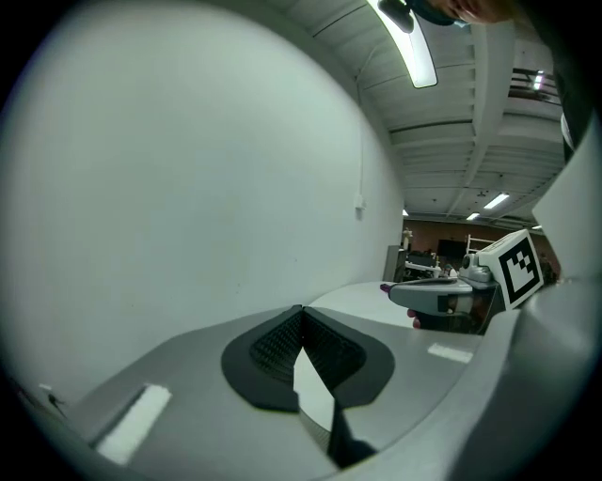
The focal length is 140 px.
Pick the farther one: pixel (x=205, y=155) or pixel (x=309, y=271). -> pixel (x=309, y=271)
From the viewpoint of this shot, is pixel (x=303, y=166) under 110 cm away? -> Yes.
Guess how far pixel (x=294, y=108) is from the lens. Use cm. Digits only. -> 50.0
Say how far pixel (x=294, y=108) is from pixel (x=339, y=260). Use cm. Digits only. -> 84.1
